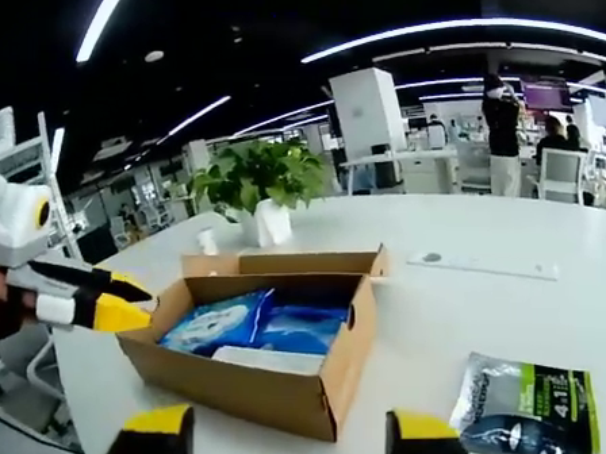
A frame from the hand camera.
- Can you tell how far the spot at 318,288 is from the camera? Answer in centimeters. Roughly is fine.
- Somewhere near 33 centimeters.
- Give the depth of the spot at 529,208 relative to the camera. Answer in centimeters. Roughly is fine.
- 67 centimeters from the camera.
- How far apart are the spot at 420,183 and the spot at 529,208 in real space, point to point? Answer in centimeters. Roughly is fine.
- Straight line: 248 centimeters.
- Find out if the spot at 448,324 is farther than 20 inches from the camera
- no
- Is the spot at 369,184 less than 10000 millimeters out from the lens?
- yes
